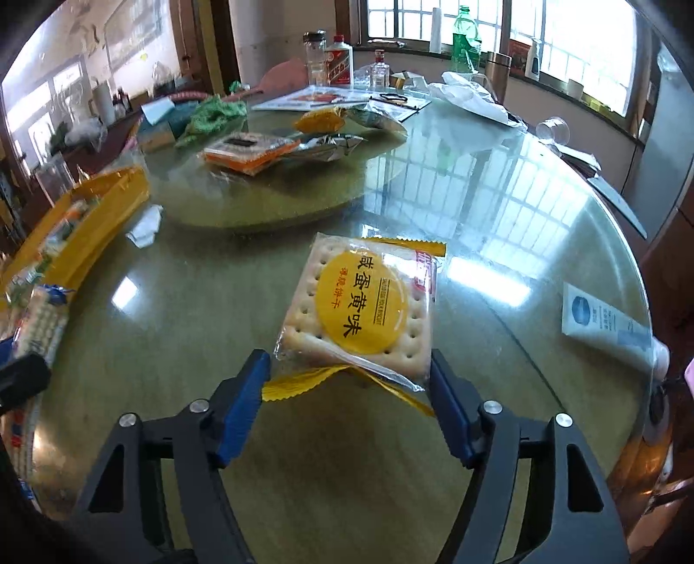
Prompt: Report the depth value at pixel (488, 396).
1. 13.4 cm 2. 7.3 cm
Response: 1. 13.4 cm

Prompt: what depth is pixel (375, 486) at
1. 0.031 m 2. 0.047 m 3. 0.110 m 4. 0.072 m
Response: 3. 0.110 m

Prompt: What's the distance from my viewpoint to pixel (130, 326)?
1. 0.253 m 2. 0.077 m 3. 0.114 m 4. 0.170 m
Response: 4. 0.170 m

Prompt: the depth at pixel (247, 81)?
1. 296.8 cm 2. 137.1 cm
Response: 2. 137.1 cm

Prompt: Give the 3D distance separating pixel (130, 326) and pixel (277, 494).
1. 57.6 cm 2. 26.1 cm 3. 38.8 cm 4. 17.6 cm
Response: 4. 17.6 cm

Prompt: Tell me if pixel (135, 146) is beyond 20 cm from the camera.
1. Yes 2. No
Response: 1. Yes

